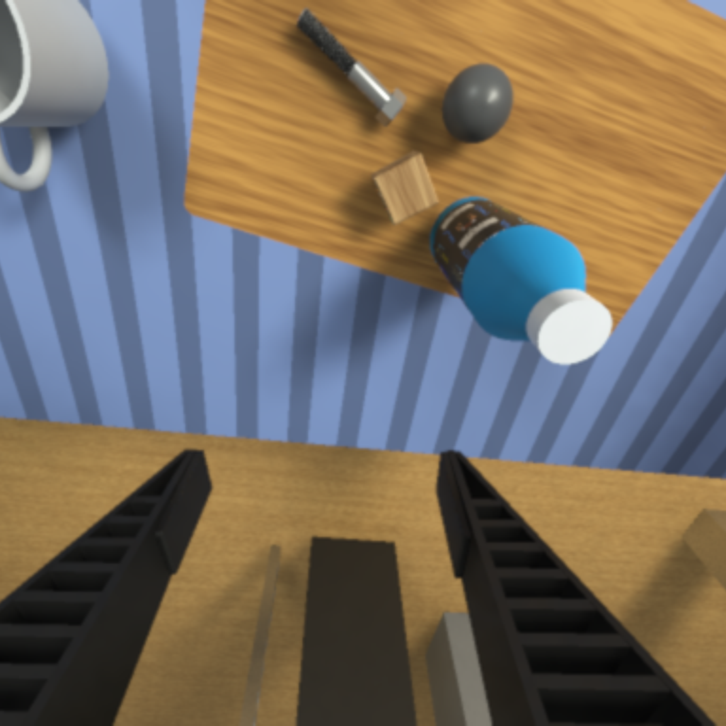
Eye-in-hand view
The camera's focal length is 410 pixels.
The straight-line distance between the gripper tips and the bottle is 0.137 m.
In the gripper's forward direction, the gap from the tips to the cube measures 0.208 m.
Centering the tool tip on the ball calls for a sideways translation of 0.079 m right.
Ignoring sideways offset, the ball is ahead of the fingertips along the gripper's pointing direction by 0.199 m.
